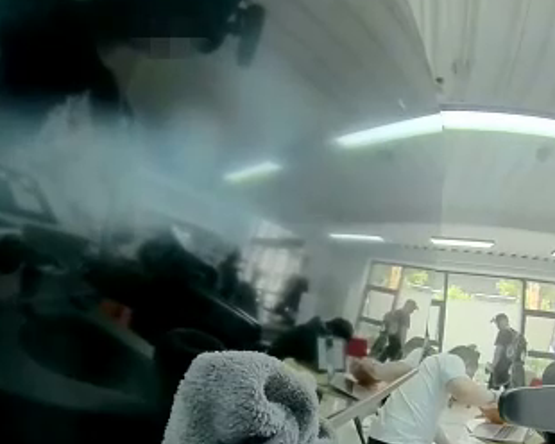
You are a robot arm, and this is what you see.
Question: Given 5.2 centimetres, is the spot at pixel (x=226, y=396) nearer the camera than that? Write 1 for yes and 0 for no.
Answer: 0

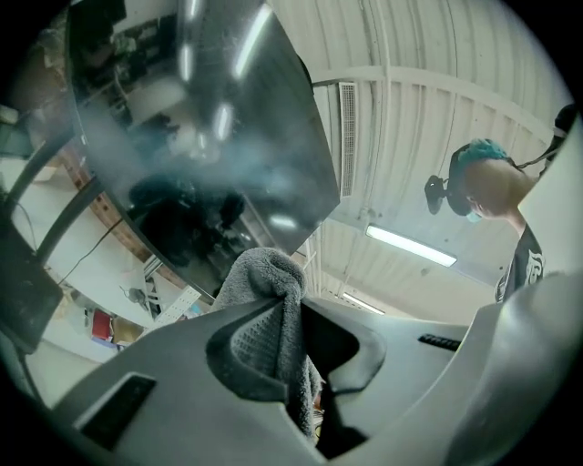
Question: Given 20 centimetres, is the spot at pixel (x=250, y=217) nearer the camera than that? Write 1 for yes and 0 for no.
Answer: 0

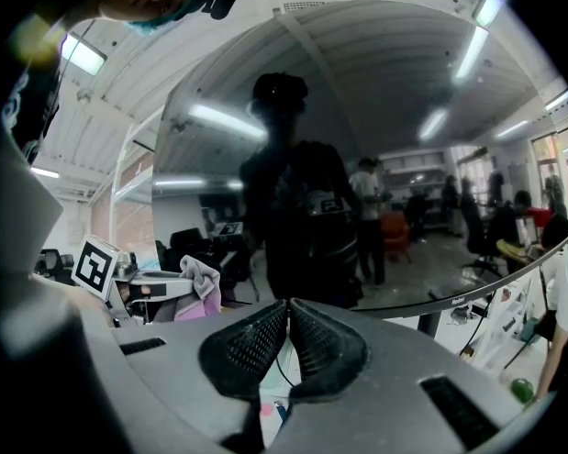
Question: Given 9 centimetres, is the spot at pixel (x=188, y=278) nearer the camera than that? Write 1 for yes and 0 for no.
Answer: 0

